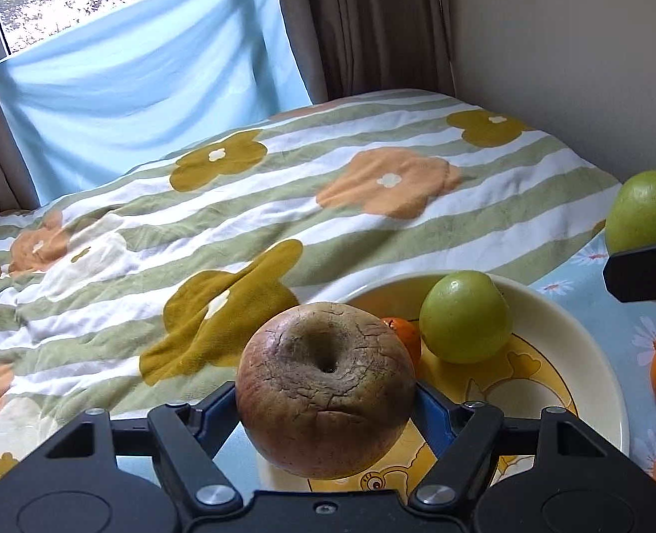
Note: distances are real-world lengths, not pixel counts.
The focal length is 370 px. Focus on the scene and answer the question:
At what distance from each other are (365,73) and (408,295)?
4.102 ft

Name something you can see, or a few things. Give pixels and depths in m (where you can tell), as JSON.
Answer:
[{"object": "small green apple", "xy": [465, 324], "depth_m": 0.190}, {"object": "cream plate", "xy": [592, 372], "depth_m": 0.168}, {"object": "small orange tangerine", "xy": [402, 334]}, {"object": "floral striped blanket", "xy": [232, 217], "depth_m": 0.729}, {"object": "wrinkled brown apple", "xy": [325, 389], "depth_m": 0.113}]

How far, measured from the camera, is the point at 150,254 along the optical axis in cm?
70.0

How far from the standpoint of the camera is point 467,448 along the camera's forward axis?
7.3cm

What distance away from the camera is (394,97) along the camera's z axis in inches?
43.61

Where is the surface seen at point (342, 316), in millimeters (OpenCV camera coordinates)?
(5, 18, 135)

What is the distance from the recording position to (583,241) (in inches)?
19.69

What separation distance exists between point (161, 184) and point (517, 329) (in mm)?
893

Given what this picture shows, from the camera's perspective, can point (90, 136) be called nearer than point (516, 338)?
No

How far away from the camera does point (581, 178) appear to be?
0.594m

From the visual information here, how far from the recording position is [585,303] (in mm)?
235

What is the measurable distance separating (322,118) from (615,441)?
99.9 cm

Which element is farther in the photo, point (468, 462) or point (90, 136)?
point (90, 136)

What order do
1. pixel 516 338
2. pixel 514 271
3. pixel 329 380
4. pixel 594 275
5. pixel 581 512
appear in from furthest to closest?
pixel 514 271 > pixel 594 275 > pixel 516 338 > pixel 329 380 > pixel 581 512

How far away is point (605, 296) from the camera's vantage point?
236mm

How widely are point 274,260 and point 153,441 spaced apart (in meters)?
0.497

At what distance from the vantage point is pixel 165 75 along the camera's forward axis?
112.9 cm

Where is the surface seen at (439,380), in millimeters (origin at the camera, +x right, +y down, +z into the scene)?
(67, 67, 208)
